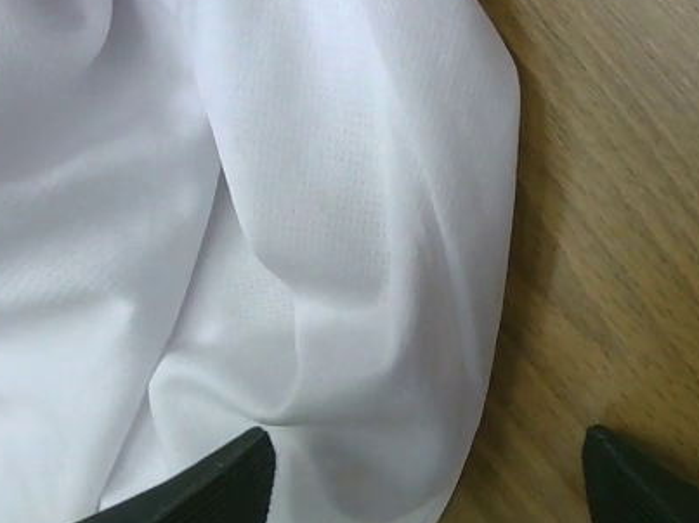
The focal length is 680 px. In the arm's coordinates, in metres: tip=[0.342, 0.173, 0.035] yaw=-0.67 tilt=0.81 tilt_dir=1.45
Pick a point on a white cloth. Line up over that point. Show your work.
White cloth: at (202, 165)
Spot straight below the gripper: (429, 438)
Error right in the image ~ -0.053 m
Error up in the image ~ 0.060 m
Image right, in the arm's axes = (cos(yaw), sin(yaw)) = (cos(-0.67), sin(-0.67)) = (0.784, -0.621)
Image up, in the arm's axes = (-sin(yaw), cos(yaw)) = (0.621, 0.784)
Move = error right * image right + error up * image up = -0.053 * (0.784, -0.621) + 0.060 * (0.621, 0.784) = (-0.004, 0.080) m
Goal = tip + move = (0.342, 0.173) + (-0.004, 0.080) = (0.338, 0.253) m
Distance to move = sqrt((-0.004)**2 + 0.080**2) = 0.080 m
Lined up before moving (within 0.02 m)? 0.080 >= 0.02, so no
